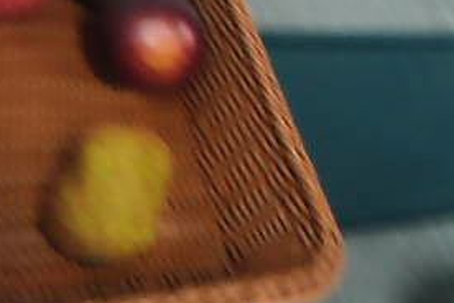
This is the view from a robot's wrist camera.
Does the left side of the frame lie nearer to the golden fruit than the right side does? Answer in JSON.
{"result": "yes"}
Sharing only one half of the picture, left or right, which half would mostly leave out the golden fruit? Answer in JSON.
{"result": "right"}
